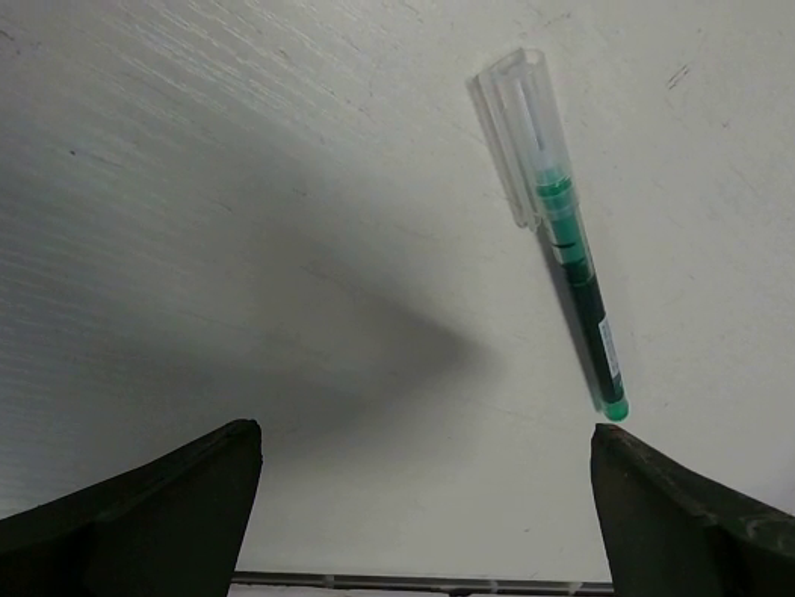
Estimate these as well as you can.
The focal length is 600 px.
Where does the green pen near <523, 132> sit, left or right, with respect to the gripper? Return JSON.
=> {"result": "right"}
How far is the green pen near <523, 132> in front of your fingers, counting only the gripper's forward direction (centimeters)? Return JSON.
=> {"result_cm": 4.9}
